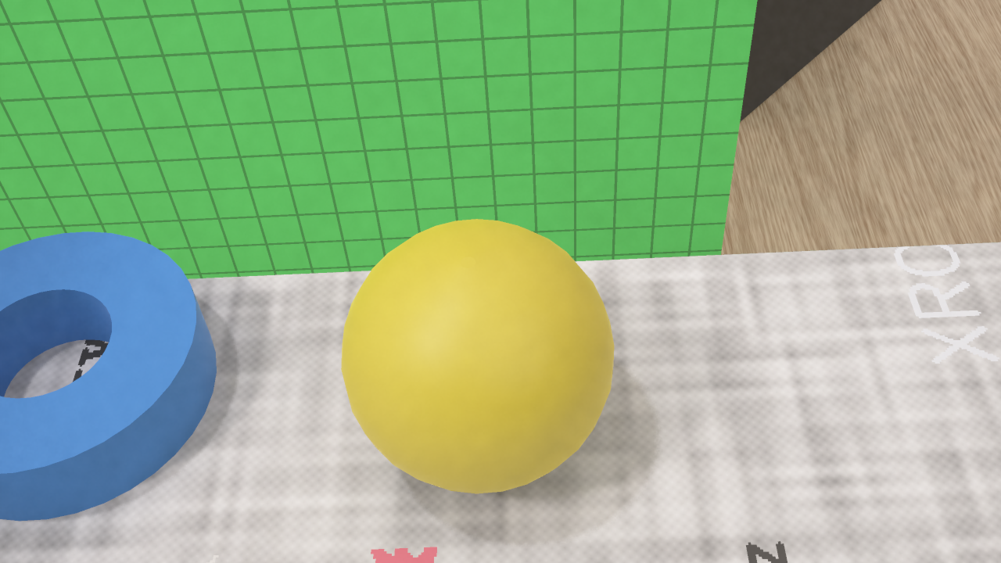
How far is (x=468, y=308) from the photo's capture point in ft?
0.66

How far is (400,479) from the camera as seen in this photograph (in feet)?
0.79

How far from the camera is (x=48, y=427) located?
0.23 metres

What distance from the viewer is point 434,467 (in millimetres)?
210

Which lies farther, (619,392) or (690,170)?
(690,170)

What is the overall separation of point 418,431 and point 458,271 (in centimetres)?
3.1

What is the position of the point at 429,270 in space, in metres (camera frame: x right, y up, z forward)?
(-0.013, 0.002, 0.207)

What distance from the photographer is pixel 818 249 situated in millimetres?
1398

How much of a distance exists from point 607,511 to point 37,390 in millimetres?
140

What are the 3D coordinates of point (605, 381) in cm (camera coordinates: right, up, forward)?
(2.1, -2.0, 21.6)

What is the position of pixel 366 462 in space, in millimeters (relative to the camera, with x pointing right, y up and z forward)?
(-30, -41, 245)

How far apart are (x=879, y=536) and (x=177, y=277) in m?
0.17

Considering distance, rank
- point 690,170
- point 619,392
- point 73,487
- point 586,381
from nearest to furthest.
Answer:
point 586,381 → point 73,487 → point 619,392 → point 690,170

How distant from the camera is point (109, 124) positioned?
0.69 metres

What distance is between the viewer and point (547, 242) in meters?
0.22

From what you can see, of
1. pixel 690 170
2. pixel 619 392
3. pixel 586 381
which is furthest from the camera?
pixel 690 170

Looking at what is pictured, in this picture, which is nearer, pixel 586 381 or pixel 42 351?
pixel 586 381

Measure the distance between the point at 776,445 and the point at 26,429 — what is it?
0.536 ft

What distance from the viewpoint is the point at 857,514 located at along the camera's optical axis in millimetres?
230

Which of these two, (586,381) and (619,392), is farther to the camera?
(619,392)

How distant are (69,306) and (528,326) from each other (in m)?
0.13

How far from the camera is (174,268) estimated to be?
0.860ft
